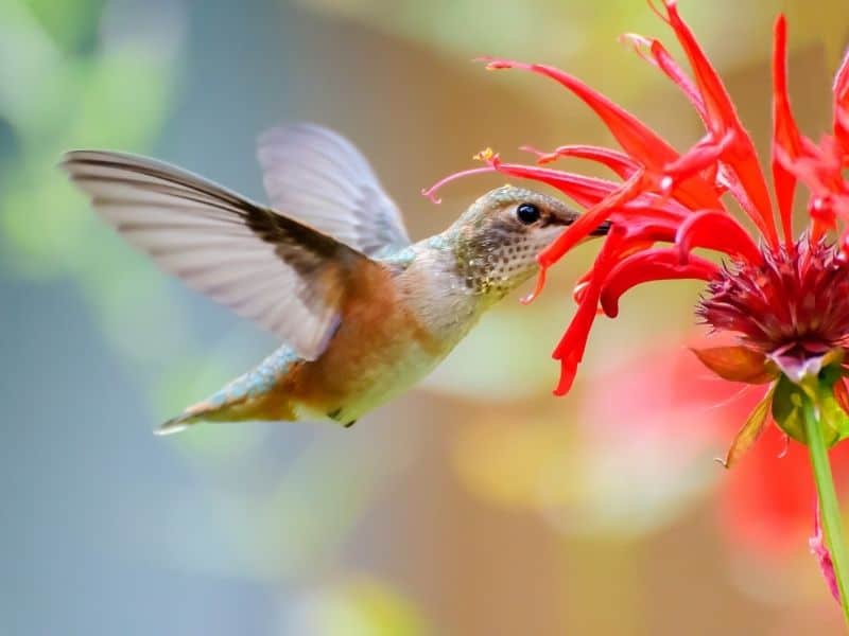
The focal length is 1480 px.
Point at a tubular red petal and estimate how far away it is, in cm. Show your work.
Pixel: (625, 133)
Endpoints: (483, 58), (723, 205)
Size in the image = √((723 - 483)² + (205 - 58)²) = 281 px
Physical size ≈ 4.1 cm
Depth = focal length · physical size / size in the image = 1480 · 4.1 / 281 = 21.6 cm
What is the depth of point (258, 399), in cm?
28.1
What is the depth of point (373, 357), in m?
0.27
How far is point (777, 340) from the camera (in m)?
0.21
